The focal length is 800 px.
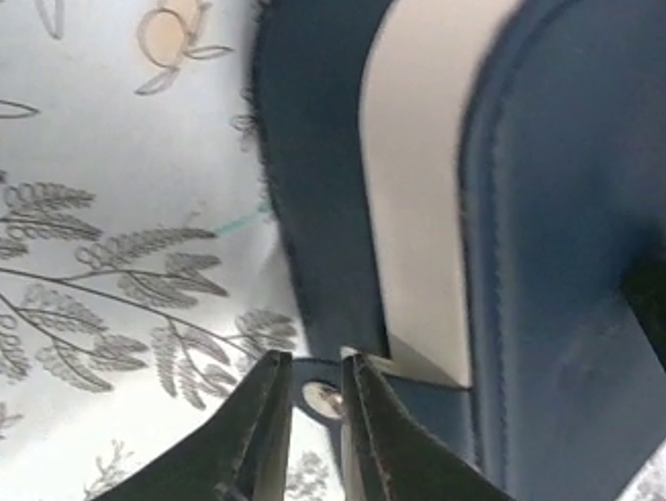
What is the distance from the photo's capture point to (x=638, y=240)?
0.538ft

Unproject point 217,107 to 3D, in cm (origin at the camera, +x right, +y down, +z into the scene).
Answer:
(-2.1, -2.6, 14.4)

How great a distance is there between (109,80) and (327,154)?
38mm

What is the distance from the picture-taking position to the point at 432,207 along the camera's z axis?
0.401 ft

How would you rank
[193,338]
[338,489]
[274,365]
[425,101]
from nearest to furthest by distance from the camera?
[425,101]
[274,365]
[193,338]
[338,489]

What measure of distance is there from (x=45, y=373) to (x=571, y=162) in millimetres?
96

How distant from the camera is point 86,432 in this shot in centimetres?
14.9

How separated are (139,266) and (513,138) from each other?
7.0cm

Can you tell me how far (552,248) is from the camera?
137mm

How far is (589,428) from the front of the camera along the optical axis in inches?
7.10

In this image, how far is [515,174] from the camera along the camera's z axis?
12.0 cm

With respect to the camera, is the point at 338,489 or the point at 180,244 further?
the point at 338,489

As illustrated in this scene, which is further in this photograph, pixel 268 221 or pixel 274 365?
pixel 268 221

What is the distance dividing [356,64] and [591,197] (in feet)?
0.162

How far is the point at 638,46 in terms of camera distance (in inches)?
5.22

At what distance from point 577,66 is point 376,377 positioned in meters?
0.058

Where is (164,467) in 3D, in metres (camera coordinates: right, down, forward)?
(-0.019, 0.025, 0.091)

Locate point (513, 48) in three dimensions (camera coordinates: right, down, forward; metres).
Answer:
(0.025, -0.028, 0.111)

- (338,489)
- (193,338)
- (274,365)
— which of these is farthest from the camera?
(338,489)

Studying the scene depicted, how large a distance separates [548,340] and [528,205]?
0.035 m

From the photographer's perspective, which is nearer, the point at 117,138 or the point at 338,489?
the point at 117,138

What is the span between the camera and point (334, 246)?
0.150 metres

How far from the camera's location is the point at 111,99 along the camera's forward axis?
0.424ft
